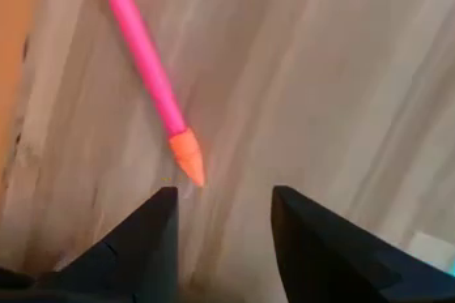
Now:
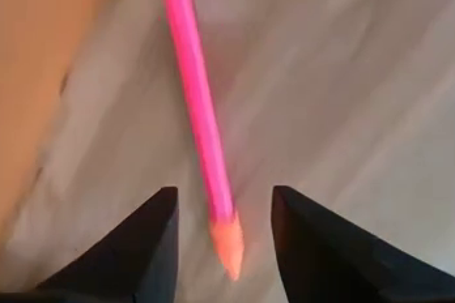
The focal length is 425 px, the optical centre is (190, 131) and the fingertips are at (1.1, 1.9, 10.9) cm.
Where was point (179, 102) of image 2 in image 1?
[121, 45]
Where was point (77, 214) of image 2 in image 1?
[57, 170]
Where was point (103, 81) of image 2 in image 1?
[58, 36]
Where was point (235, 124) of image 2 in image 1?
[170, 56]
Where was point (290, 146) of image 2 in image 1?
[217, 69]
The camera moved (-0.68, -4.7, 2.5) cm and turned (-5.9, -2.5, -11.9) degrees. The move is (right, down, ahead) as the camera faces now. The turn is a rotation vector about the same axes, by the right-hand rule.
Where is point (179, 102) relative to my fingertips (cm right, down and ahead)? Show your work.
Same point in image 1: (121, 45)
Lens distortion: small
With the camera's turn undone = (121, 45) rotated by (5.9, 2.5, 11.9) degrees = (162, -12)
Shift in y = -12 - 102 = -114 px
Pixels from centre = -12 - 131 = -143 px
Depth = (focal length * move down - pixels from centre * move ahead) / shift = (425 * (-4.7) - (-143) * 2.5) / (-114) = (-1997.5 - (-357.5)) / (-114) = -1640 / (-114) = 14.4 cm
Right of the camera = (x - centre x) * depth / focal length = (179 - 190) * 14.4 / 425 = -0.4 cm
Down from the camera = (y - centre y) * depth / focal length = (102 - 131) * 14.4 / 425 = -1.0 cm
From the fingertips = (right, down, depth) - fingertips = (-0.4, -1.0, 14.4) - (1.1, 1.9, 10.9) = (-1.5, -2.9, 3.5) cm
Between the fingers? no
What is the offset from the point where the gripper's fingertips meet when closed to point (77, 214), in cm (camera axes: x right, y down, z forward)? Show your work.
Same point in image 1: (57, 170)
Lens distortion: small
With the camera's turn undone = (57, 170) rotated by (5.9, 2.5, 11.9) degrees = (77, 100)
Shift in y = 100 - 214 = -114 px
Pixels from centre = 100 - 131 = -31 px
Depth = (focal length * move down - pixels from centre * move ahead) / shift = (425 * (-4.7) - (-31) * 2.5) / (-114) = (-1997.5 - (-77.5)) / (-114) = -1920 / (-114) = 16.8 cm
Right of the camera = (x - centre x) * depth / focal length = (77 - 190) * 16.8 / 425 = -4.5 cm
Down from the camera = (y - centre y) * depth / focal length = (214 - 131) * 16.8 / 425 = 3.3 cm
From the fingertips = (right, down, depth) - fingertips = (-4.5, 3.3, 16.8) - (1.1, 1.9, 10.9) = (-5.6, 1.4, 5.9) cm
Between the fingers? no
